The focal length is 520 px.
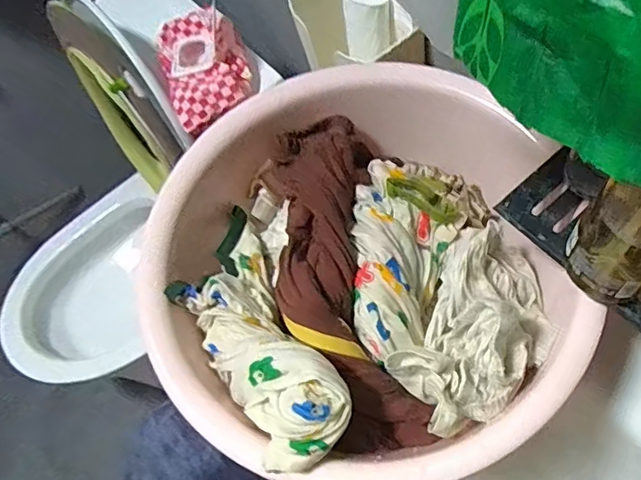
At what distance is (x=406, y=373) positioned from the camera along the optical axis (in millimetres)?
401

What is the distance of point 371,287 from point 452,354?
0.089m

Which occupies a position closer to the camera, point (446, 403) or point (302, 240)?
point (446, 403)

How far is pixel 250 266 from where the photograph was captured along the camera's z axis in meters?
0.475

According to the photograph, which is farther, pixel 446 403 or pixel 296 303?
pixel 296 303

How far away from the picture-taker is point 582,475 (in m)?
0.525

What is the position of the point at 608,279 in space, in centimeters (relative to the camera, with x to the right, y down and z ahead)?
(21.1, 2.9, 34.6)

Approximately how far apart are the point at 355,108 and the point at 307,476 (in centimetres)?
35.2

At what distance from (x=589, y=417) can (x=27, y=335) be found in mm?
1099

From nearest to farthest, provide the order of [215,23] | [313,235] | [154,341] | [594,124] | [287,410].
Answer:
[594,124] < [287,410] < [154,341] < [313,235] < [215,23]

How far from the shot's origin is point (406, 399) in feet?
1.341

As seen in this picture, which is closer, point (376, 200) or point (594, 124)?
point (594, 124)

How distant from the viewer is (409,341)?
422mm

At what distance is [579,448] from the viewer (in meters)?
0.530

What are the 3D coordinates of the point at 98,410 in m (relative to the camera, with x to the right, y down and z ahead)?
(-0.553, 0.445, 1.444)

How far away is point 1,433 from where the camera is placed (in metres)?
1.454

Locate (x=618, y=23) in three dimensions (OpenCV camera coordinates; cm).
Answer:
(10.6, -7.7, 17.3)

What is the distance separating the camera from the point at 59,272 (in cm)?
121.2

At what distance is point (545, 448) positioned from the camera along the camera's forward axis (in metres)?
0.543

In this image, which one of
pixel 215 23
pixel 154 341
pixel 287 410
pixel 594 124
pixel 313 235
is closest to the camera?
pixel 594 124

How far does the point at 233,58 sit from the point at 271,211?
0.362 m

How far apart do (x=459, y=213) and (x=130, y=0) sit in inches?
31.82

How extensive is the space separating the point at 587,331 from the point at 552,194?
4.91 inches
